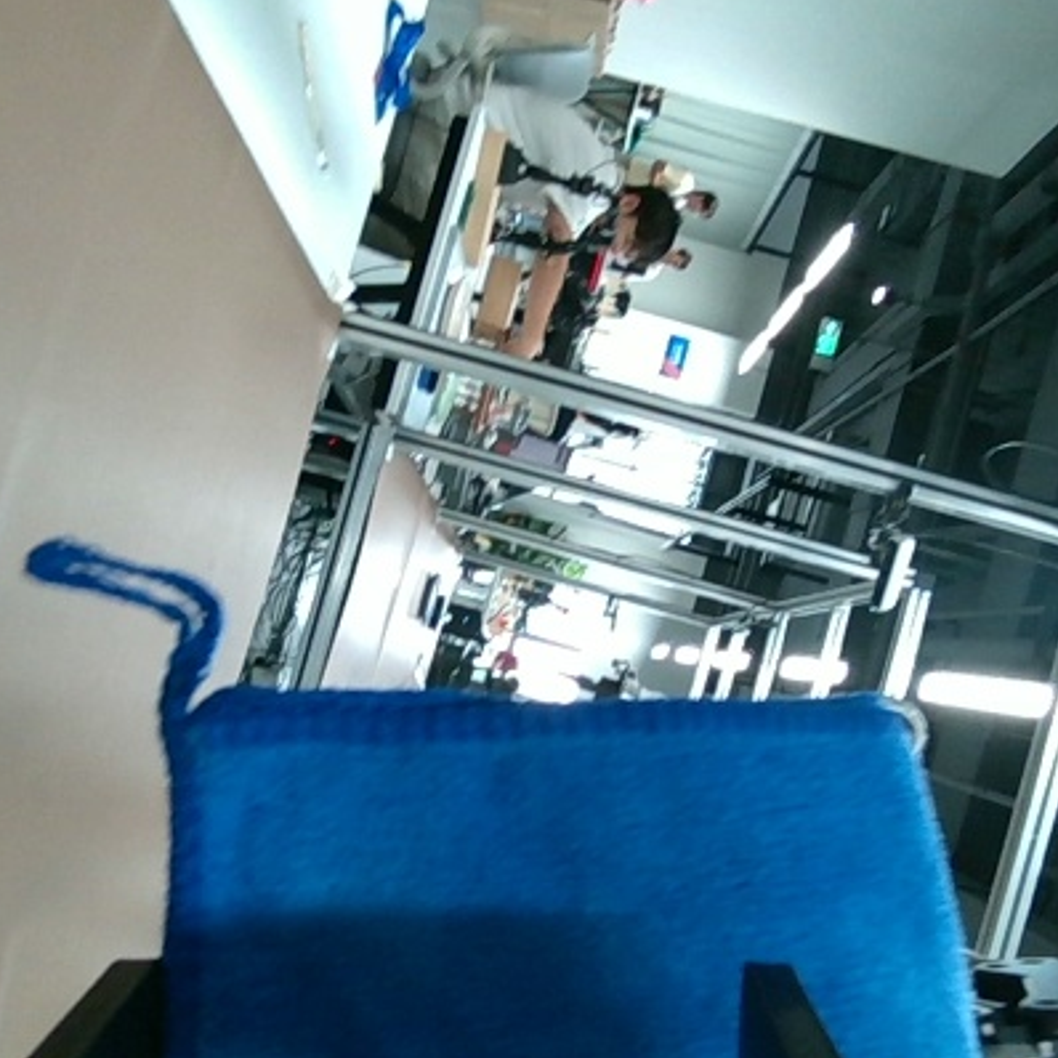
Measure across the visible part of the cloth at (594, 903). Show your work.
True size ≈ 11.9 cm
Edge pixels: (171, 903), (952, 903)
Apparent size = 952 − 171 = 781 px
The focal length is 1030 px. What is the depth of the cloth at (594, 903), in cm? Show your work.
Depth = focal length × true size / apparent size = 1030 × 11.9 / 781 = 15.7 cm
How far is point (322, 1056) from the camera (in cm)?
14.5
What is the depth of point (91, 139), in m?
0.726
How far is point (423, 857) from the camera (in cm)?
15.3
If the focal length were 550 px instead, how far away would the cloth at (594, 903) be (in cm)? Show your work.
Depth = focal length × true size / apparent size = 550 × 11.9 / 781 = 8.4 cm
